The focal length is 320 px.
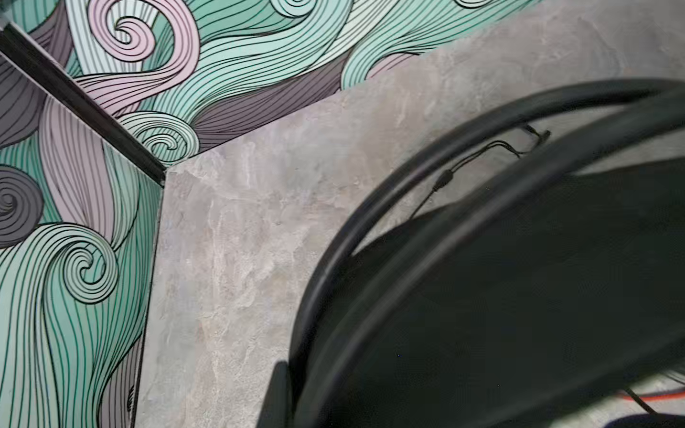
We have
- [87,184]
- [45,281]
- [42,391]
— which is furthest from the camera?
[87,184]

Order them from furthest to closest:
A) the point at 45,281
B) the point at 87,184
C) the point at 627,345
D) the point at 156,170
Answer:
the point at 156,170, the point at 87,184, the point at 45,281, the point at 627,345

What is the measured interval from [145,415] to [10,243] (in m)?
0.288

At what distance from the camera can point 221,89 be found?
594mm

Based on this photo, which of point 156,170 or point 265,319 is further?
point 156,170

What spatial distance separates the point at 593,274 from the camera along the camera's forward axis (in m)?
0.070

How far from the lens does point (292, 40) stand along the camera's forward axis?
0.559 meters

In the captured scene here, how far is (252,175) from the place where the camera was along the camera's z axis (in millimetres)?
593

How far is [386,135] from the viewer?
551mm

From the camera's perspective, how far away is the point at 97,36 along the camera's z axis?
0.462m

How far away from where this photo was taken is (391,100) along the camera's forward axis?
0.584 metres

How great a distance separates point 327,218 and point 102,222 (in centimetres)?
40.8

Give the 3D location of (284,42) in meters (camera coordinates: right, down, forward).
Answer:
(-0.107, -0.290, 0.557)

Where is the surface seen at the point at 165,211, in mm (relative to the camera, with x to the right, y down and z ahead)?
(-364, -4, 611)

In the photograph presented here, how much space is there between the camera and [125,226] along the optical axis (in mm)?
577

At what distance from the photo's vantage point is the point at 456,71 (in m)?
0.574

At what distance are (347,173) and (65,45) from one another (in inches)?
20.10

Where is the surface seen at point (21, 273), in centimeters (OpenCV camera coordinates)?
(-43.1, 7.5, 37.7)

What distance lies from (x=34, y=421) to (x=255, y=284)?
30.8 cm

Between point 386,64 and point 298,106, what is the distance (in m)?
0.191

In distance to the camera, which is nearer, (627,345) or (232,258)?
(627,345)

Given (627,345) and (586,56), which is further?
(586,56)

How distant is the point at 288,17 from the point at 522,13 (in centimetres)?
40.8
